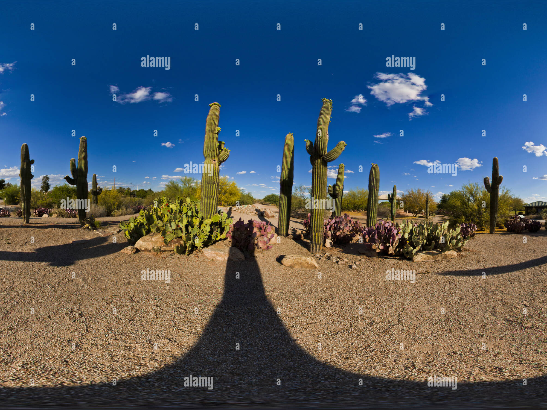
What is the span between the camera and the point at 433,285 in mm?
6057

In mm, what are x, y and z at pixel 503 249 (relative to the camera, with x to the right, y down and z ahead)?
(7079, 1390, 9444)

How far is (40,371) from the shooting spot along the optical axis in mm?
3392

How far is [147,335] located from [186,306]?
1.03m

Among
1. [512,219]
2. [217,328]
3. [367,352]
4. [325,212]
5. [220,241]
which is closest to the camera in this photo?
[367,352]

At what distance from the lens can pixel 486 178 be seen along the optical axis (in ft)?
46.9

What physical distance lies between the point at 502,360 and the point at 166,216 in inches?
302

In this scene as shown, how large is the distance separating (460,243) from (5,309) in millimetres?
9476

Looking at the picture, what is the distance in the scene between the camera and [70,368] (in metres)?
3.44

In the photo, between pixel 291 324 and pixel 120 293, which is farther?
pixel 120 293

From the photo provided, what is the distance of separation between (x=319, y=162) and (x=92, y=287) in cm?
543

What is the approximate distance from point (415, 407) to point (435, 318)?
2646 mm

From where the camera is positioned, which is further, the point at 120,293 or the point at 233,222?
the point at 233,222

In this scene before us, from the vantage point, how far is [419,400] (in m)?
2.40

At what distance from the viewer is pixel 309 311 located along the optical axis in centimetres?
504

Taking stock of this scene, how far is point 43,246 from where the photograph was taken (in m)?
9.75

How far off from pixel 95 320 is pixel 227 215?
484cm

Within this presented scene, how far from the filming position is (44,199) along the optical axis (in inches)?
1085

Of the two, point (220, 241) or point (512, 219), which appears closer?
point (220, 241)

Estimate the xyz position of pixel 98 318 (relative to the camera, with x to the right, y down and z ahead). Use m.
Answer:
(-2.27, 1.50, 4.83)

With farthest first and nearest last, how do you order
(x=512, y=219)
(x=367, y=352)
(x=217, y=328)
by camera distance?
(x=512, y=219), (x=217, y=328), (x=367, y=352)

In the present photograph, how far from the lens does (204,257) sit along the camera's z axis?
7.73 metres

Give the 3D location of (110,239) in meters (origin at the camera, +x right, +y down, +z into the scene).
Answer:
(-4.60, 1.01, 10.52)
